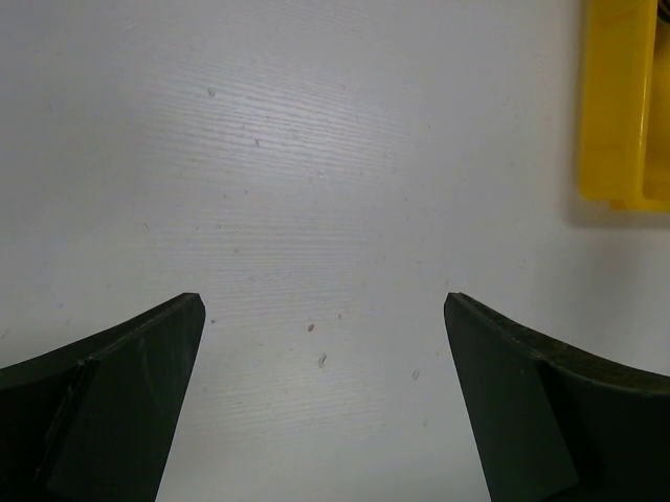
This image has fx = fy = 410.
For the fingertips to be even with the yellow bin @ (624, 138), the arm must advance 240 mm.
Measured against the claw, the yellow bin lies right.
